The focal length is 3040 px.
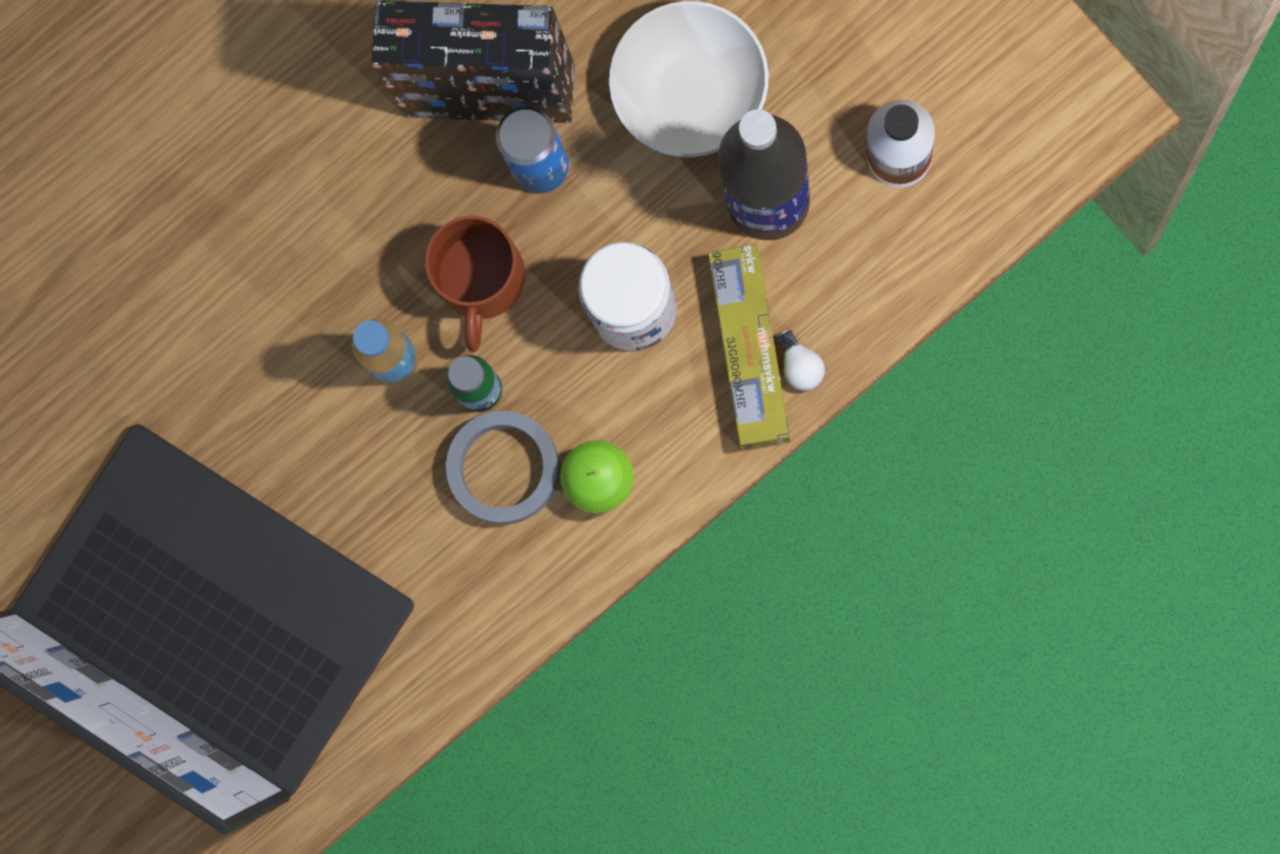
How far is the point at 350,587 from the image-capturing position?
276.8 centimetres

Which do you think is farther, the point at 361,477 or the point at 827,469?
the point at 827,469

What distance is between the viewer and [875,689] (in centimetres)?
354.0

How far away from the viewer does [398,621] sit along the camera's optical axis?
9.058ft

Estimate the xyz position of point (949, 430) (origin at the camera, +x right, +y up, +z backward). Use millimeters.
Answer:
(363, -4, -3571)

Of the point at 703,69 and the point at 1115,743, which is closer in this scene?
the point at 703,69

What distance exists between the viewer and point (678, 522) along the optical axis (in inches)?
108.88

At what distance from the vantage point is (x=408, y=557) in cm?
278.0

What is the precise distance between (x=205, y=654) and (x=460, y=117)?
1.792ft

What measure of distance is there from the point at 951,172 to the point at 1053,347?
824 millimetres

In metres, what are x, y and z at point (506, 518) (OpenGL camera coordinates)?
(-0.121, -0.083, -2.753)

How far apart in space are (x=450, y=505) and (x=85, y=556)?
1.109 ft

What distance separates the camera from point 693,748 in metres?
3.547

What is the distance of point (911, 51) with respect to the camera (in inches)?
110.40

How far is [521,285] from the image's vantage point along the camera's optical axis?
2788 millimetres

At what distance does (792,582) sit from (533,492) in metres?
0.840

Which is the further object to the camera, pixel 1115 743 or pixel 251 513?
pixel 1115 743

